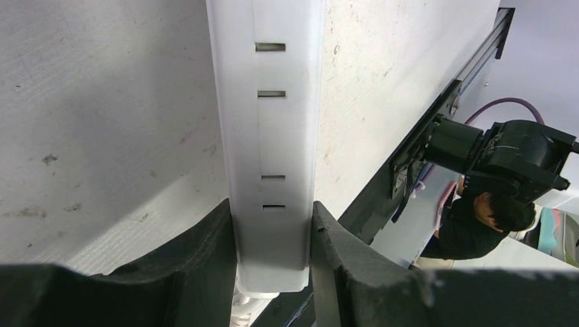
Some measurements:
How far into the scene is the surface at (111, 142), counting from the camera? Report lengths in inches. Number only. 5.0
How far into the scene is the surface at (435, 127), counting from the camera? Report lengths in inches. Number only. 16.8
How far into the scene is the surface at (480, 33), counting from the camera? Report lengths in inches. Number only. 18.9
How far into the scene is the surface at (379, 120), counting from the camera? Report lengths in inches. Number only. 12.4
How far into the scene is the surface at (299, 219), counting from the camera? Report lengths in inches. Number only. 4.7
How far into the scene is the surface at (29, 164), counting from the camera? Report lengths in inches. Number only. 4.2
How far is the surface at (419, 152) from me, looking through this camera? Report lengths in inches. Number only. 17.0
